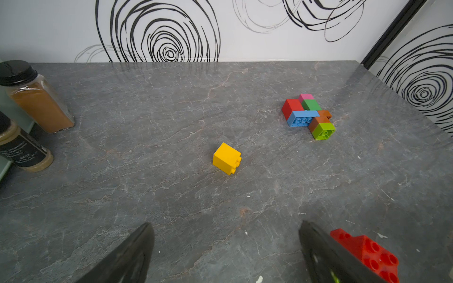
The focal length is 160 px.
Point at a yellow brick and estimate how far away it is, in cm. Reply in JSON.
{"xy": [227, 156], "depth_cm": 27.4}
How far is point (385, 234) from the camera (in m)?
0.264
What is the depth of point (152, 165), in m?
0.282
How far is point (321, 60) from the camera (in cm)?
60.5
